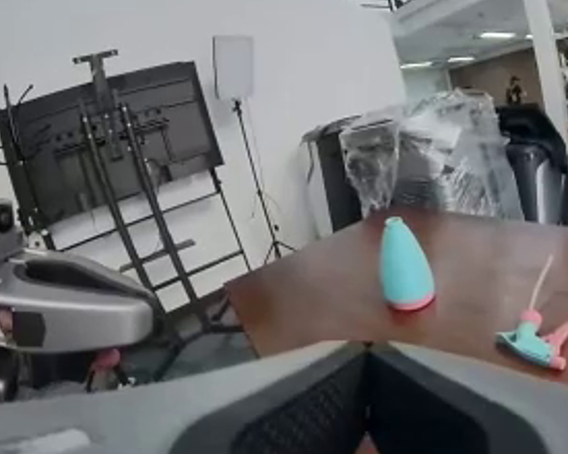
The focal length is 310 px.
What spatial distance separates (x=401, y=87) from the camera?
8.949 feet

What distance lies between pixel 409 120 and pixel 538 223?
2.114 ft

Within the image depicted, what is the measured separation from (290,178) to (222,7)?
1367mm

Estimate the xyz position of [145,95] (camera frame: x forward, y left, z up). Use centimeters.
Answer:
(172.0, 82.5, 72.1)

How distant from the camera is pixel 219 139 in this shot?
210.5 centimetres

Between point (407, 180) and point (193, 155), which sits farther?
point (193, 155)

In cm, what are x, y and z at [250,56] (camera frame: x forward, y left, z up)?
(183.8, 24.9, 105.7)

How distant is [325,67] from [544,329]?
8.333 feet

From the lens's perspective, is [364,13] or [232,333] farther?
[364,13]

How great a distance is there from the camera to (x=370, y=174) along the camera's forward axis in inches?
48.74

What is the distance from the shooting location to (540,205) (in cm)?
135.8

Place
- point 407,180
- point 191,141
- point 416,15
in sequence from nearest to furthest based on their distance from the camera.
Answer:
point 407,180 < point 191,141 < point 416,15

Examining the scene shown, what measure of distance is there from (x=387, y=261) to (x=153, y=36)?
215.1cm

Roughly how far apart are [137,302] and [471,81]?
6.342 meters

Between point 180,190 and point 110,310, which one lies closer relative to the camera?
point 110,310

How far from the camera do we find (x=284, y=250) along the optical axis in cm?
235.5

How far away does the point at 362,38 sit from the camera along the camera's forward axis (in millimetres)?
2498

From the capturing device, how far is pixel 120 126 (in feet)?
5.320

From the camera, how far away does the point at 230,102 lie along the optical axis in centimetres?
210.4

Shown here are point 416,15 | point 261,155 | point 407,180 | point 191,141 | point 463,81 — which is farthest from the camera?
point 463,81

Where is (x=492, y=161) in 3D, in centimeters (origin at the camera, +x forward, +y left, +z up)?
(111.8, -88.3, 26.7)

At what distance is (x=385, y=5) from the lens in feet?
13.611

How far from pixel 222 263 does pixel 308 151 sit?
98.2 centimetres
